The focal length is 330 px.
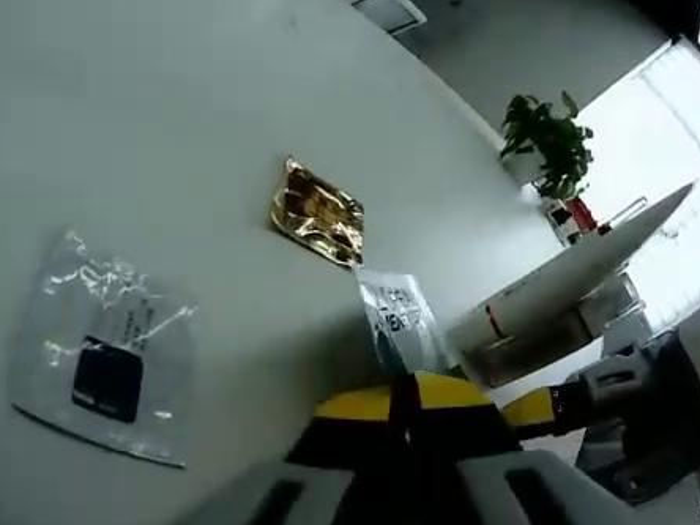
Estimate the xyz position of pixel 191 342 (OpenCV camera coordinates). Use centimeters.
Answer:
(-5.7, 2.9, 10.6)

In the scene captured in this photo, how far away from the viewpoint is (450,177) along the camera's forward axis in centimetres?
42.4

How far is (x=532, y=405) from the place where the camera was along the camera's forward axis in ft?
0.43

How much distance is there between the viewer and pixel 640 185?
64.65 inches

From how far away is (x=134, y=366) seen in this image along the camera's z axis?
8.7cm

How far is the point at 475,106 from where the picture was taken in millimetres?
2424

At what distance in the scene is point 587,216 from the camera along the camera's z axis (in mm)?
1370

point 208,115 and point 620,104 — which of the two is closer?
point 208,115

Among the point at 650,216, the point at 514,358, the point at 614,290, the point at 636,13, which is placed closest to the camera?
the point at 650,216

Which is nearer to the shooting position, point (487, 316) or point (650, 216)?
point (650, 216)

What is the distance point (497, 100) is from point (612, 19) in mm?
1365

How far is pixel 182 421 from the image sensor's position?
89 mm

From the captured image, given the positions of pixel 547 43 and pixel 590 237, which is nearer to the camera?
pixel 590 237

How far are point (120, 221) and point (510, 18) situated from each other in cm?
328.4

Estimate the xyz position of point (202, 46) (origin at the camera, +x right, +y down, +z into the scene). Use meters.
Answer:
(-0.118, -0.155, 0.194)

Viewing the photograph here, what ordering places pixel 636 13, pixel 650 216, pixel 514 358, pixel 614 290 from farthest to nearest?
pixel 636 13 > pixel 514 358 > pixel 614 290 > pixel 650 216

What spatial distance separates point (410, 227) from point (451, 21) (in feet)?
10.79

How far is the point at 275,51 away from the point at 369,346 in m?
0.28

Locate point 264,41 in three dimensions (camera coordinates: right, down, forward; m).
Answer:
(-0.093, -0.211, 0.267)

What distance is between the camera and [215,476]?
0.278 ft

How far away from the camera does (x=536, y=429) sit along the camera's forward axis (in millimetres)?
125

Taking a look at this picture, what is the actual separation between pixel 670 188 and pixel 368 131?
2.52 m

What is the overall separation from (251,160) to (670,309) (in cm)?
265.7
